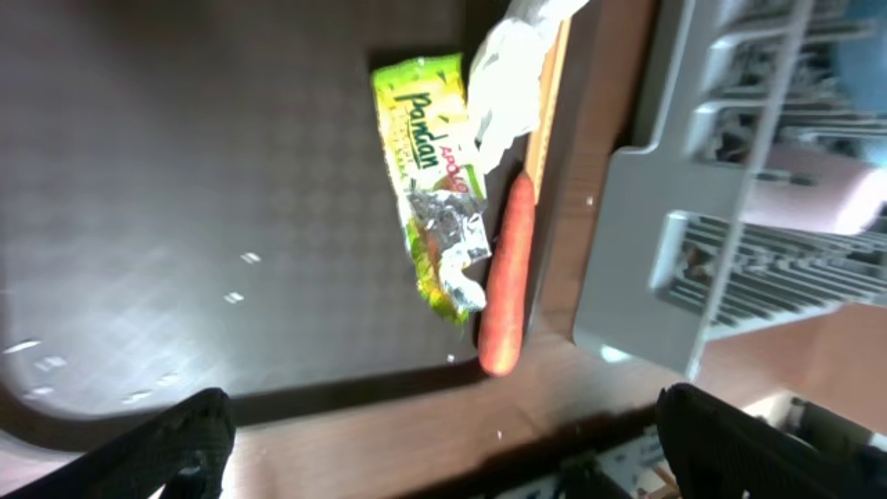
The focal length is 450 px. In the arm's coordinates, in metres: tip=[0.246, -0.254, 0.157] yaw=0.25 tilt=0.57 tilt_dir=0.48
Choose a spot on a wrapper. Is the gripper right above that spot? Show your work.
Wrapper: pixel (423, 182)
Where the gripper would land: (273, 224)
Offset right in the image ≈ 0.078 m
Offset up in the image ≈ 0.016 m
Image right, in the arm's axes = (cos(yaw), sin(yaw)) = (cos(0.25), sin(0.25)) = (0.969, 0.247)
Image up, in the arm's axes = (-sin(yaw), cos(yaw)) = (-0.247, 0.969)
Move = offset right × image right + offset up × image up = 0.078 × (0.969, 0.247) + 0.016 × (-0.247, 0.969) = (0.072, 0.035) m
Target = tip + move = (0.246, -0.254) + (0.072, 0.035) = (0.318, -0.219) m
Length of the move = √(0.072² + 0.035²) = 0.080 m
Lined up (within 0.02 m)? 0.080 ≥ 0.02, so no
